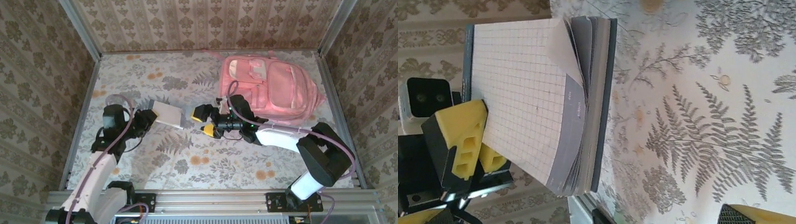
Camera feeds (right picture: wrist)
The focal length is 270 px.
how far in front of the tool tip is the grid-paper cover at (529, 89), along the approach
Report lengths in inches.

3.3

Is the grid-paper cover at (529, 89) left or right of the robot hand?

left

